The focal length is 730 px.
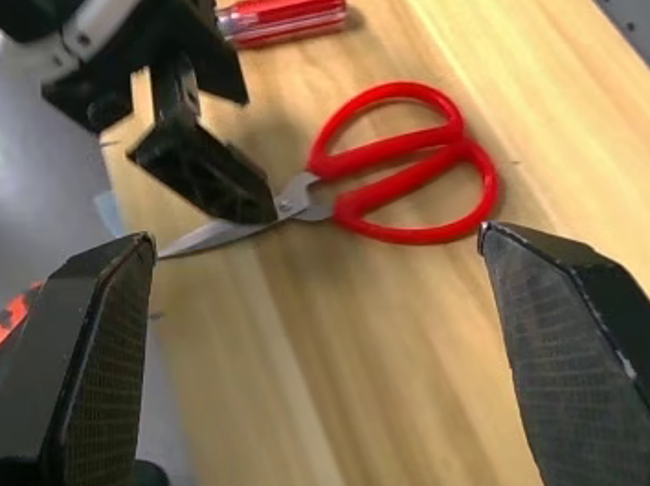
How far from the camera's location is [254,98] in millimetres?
369

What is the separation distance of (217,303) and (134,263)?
0.728 ft

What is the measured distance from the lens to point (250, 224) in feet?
1.028

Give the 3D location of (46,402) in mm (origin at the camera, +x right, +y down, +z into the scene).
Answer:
(-26, 15, 65)

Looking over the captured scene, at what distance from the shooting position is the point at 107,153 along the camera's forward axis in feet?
1.132

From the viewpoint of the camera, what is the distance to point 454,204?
0.345 metres

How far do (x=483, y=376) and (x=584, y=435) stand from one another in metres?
0.235

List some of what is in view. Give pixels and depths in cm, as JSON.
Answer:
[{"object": "red-handled screwdriver", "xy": [281, 17], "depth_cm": 37.6}]

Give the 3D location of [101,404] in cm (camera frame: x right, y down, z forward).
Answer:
(-2.3, 1.7, 7.5)

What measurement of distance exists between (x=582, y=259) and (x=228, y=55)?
212 mm

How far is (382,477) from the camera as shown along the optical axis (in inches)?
11.32

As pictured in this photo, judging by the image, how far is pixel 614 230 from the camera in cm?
34.4

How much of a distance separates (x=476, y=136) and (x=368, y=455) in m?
0.165

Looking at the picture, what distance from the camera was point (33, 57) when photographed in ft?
0.771

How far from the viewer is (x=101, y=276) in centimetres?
8.2

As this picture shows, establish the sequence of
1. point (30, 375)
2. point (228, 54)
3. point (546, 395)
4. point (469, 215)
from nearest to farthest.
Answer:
point (30, 375) → point (546, 395) → point (228, 54) → point (469, 215)

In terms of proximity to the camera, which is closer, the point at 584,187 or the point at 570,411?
the point at 570,411

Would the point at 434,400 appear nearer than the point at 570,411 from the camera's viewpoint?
No
